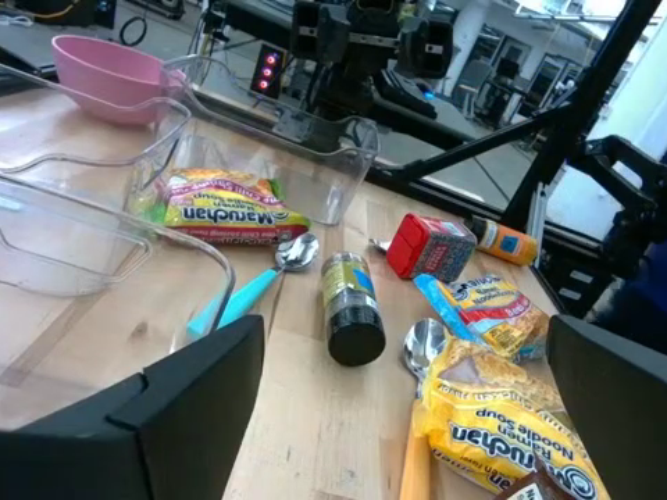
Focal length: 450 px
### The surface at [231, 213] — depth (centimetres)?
42

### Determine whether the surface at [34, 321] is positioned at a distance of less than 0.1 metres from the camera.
no

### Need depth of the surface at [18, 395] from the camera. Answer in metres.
0.24

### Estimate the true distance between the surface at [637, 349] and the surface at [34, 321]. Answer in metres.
0.32

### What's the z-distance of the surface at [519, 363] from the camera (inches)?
17

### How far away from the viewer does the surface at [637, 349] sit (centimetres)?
8

